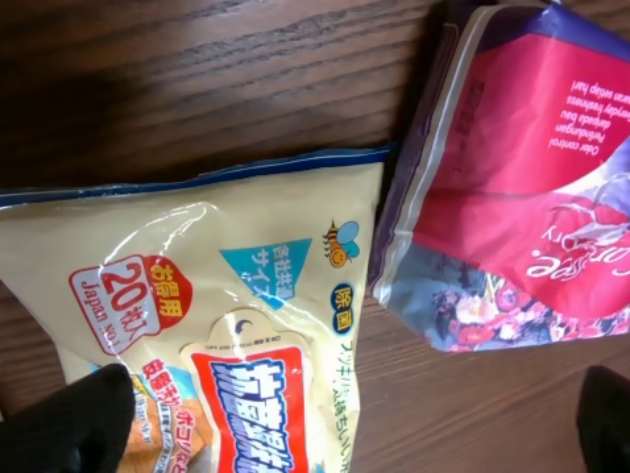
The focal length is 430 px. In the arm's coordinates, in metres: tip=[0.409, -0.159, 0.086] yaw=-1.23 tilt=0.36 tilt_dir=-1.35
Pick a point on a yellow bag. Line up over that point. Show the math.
Yellow bag: pixel (229, 344)
Where the gripper would land: (282, 253)
Offset right in the image ≈ -0.022 m
Offset up in the image ≈ -0.032 m
Image right, in the arm's axes = (cos(yaw), sin(yaw)) = (cos(-1.23), sin(-1.23)) = (0.334, -0.942)
Image up, in the arm's axes = (-sin(yaw), cos(yaw)) = (0.942, 0.334)
Move = offset right · image right + offset up · image up = -0.022 · (0.334, -0.942) + (-0.032) · (0.942, 0.334) = (-0.037, 0.010) m
Target = tip + move = (0.409, -0.159) + (-0.037, 0.010) = (0.372, -0.149) m
Distance to move = √((-0.037)² + 0.010²) = 0.038 m
Lined up before the move (within 0.02 m)? 0.038 ≥ 0.02, so no
